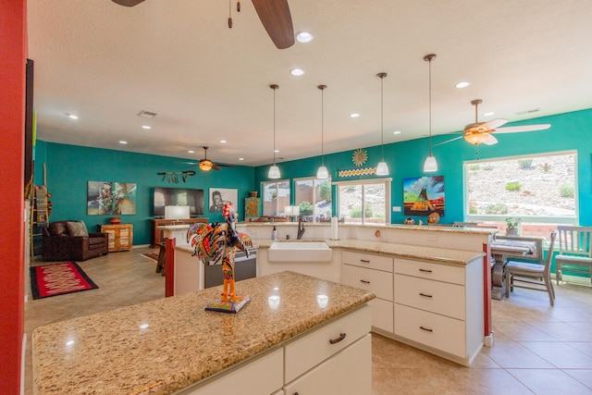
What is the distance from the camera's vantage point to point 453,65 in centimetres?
282

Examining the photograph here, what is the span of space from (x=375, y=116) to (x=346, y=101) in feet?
3.03

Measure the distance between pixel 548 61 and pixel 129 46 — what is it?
420 centimetres

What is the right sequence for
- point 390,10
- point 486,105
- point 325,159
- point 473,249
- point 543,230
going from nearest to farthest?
point 390,10, point 473,249, point 486,105, point 543,230, point 325,159

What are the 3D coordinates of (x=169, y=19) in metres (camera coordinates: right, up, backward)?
(-1.02, 1.44, -2.14)

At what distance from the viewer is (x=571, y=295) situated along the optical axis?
3.83 metres

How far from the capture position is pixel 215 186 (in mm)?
9562

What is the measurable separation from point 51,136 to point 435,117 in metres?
8.02

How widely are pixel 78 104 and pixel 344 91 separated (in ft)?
12.9

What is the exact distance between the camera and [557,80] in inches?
127

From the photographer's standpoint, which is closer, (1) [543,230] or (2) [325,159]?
(1) [543,230]

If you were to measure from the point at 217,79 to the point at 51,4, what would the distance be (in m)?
1.48

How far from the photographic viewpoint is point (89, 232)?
706 centimetres

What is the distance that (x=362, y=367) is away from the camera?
1.23m

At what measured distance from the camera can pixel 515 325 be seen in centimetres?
293

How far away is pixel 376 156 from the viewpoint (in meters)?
7.02

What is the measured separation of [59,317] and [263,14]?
386cm

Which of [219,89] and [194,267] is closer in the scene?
[194,267]

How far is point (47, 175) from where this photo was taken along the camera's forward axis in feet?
21.5

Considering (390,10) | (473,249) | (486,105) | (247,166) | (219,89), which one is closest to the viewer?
(390,10)

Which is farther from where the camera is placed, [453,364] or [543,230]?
[543,230]

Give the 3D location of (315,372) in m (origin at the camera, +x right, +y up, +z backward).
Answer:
(0.08, -0.66, -1.01)

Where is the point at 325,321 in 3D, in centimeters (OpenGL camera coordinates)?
(12, -50, -106)
